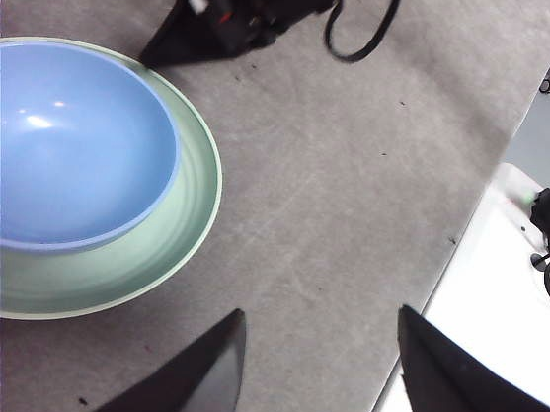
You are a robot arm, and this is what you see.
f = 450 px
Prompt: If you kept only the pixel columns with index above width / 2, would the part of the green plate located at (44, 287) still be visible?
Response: no

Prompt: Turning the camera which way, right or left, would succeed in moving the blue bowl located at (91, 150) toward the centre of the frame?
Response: left

